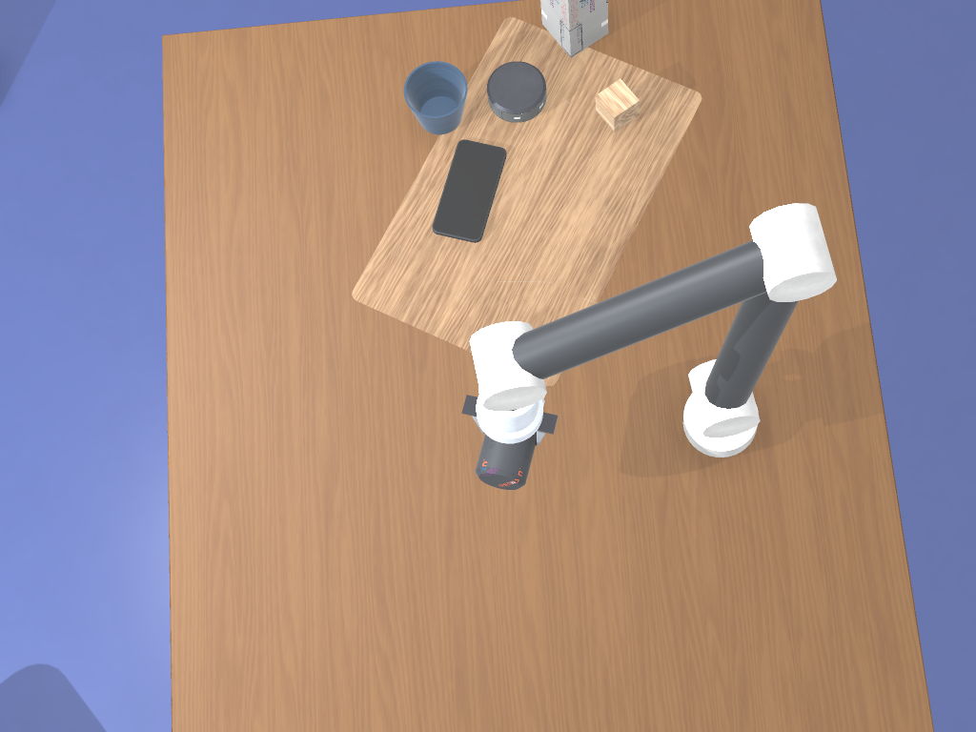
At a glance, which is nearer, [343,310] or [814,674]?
[814,674]

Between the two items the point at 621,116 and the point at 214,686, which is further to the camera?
the point at 621,116

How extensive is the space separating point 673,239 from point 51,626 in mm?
1330

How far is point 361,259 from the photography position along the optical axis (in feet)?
8.684

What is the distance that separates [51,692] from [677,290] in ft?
5.277

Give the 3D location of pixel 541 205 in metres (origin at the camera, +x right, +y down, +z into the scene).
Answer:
(0.076, -0.227, 2.658)

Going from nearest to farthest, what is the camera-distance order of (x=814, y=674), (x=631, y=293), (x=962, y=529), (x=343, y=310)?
(x=631, y=293) → (x=814, y=674) → (x=343, y=310) → (x=962, y=529)

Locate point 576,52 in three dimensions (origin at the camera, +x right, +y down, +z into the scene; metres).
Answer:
(0.128, -0.455, 2.732)

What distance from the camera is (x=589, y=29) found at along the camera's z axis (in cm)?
269.6

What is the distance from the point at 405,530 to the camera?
2506 mm

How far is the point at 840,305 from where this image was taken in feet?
8.453

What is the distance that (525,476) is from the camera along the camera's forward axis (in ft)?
7.823

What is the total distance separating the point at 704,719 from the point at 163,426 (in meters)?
1.322

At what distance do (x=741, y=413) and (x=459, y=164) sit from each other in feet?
1.904

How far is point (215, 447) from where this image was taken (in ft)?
8.411

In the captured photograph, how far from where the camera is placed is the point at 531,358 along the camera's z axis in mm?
2144

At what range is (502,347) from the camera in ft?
7.083
